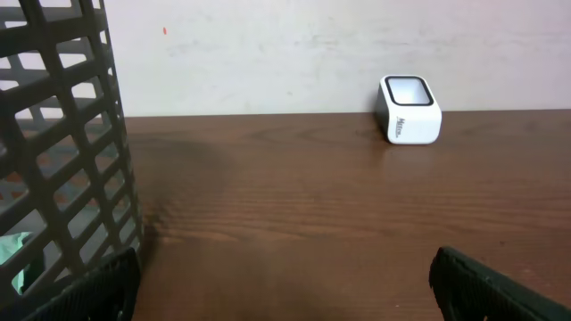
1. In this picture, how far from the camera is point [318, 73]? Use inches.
22.0 in or so.
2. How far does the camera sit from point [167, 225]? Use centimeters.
About 34.0 cm from the camera.
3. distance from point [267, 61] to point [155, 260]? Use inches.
Roughly 15.6 in.
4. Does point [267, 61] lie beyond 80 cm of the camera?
nope
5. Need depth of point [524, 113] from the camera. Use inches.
Depth: 23.2 in.
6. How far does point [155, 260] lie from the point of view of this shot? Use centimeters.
It's about 29.7 cm away.
